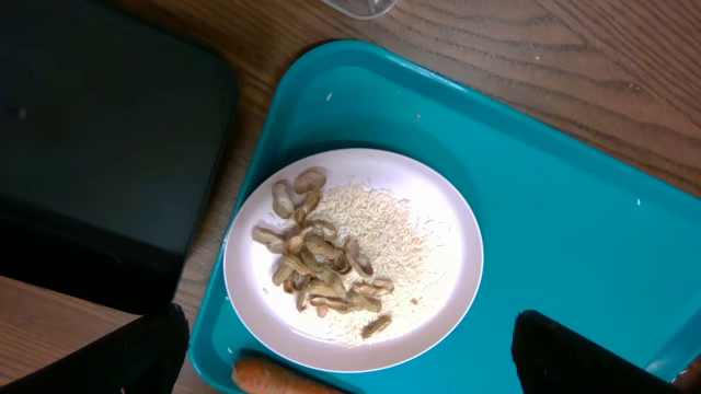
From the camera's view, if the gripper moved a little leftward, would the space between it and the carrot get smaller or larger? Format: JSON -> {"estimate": "smaller"}
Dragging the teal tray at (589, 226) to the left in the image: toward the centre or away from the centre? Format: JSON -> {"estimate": "toward the centre"}
